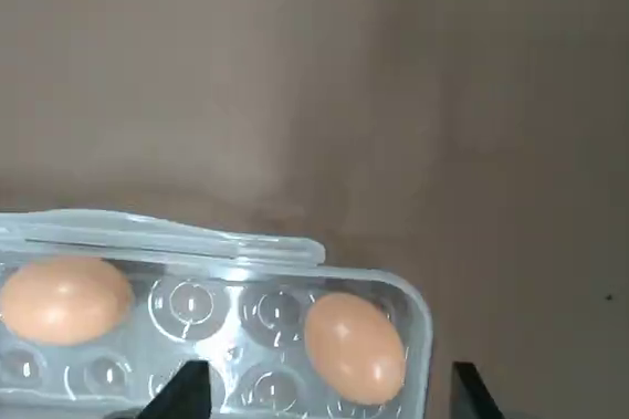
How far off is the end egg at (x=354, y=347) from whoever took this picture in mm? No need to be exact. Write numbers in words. One hundred ninety-three millimetres.
